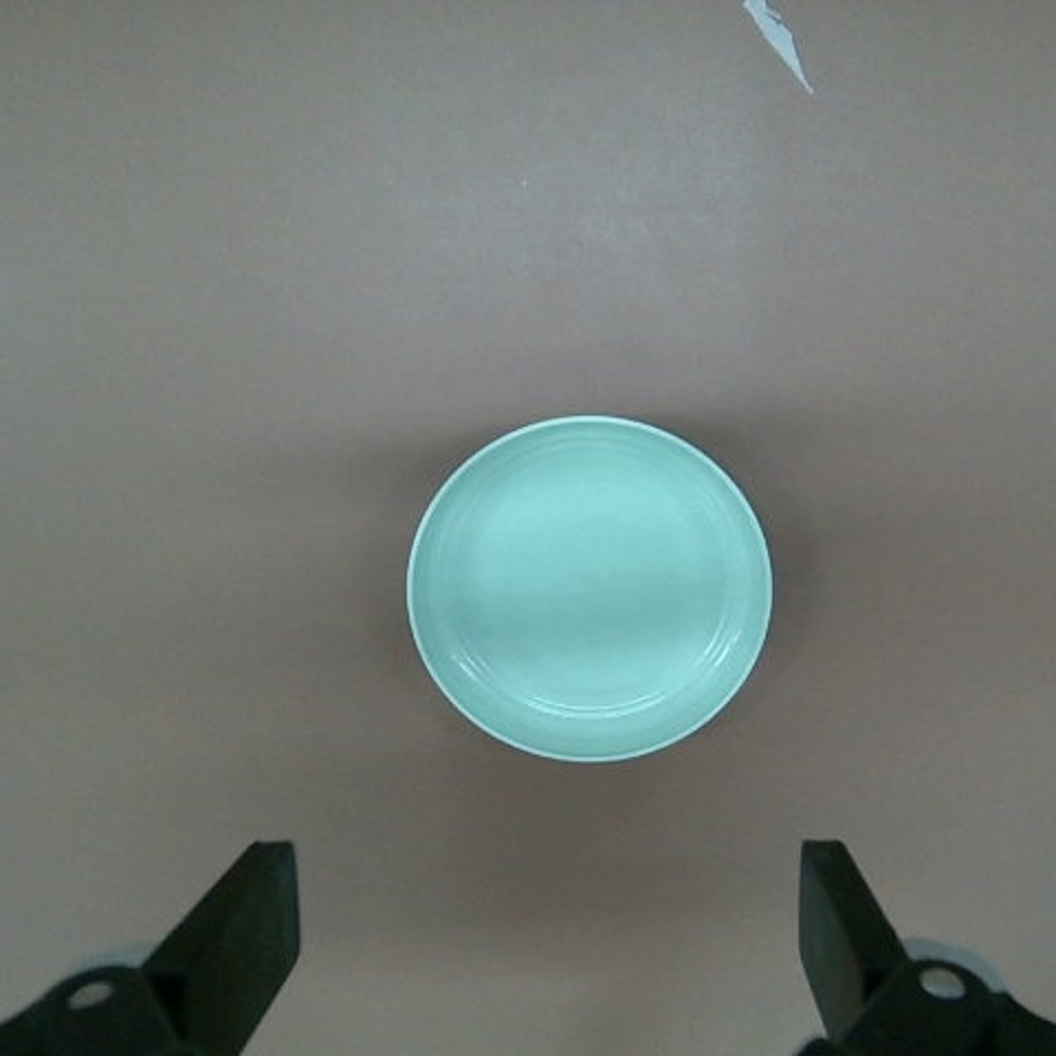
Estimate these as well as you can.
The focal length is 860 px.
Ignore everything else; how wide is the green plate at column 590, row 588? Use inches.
7.8 in
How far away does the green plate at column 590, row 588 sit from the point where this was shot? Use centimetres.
Approximately 48.3 cm.
